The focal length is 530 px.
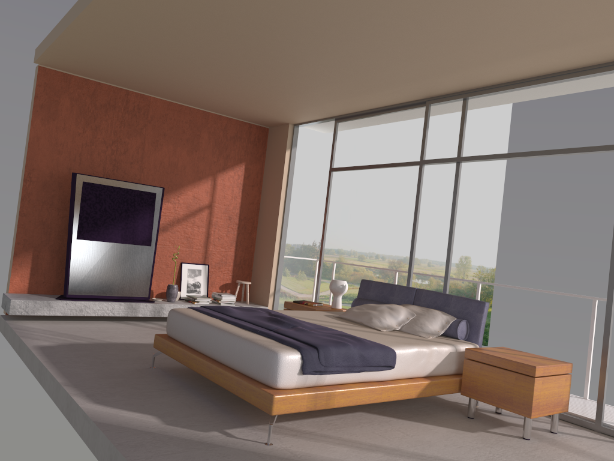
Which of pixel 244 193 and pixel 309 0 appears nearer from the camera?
pixel 309 0

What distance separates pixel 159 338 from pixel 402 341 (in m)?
2.15

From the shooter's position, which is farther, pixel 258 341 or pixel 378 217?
pixel 378 217

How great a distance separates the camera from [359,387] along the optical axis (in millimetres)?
3773

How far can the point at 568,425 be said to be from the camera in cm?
451

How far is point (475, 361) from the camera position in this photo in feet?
14.3

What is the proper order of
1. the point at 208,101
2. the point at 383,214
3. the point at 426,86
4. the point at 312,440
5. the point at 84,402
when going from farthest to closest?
the point at 383,214
the point at 208,101
the point at 426,86
the point at 84,402
the point at 312,440

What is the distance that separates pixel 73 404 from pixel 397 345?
2420 millimetres

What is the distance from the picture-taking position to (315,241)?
82.7 feet

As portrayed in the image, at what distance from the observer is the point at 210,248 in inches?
325

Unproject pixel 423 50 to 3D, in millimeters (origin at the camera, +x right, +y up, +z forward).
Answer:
(1068, 1645, 4870)

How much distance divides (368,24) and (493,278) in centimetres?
2233

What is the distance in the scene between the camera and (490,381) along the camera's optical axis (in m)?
4.23

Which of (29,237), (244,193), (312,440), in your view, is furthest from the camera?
(244,193)

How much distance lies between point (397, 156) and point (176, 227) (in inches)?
737

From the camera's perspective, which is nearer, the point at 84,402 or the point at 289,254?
the point at 84,402

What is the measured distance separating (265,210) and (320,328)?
4.42 metres

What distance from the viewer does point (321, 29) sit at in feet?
15.3

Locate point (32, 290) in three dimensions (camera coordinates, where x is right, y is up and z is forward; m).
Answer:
(-3.49, -0.77, 6.76)

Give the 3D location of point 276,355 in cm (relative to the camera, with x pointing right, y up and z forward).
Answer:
(-20, -81, 346)

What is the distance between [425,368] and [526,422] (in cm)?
82

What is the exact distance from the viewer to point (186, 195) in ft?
26.1

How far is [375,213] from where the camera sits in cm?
2516
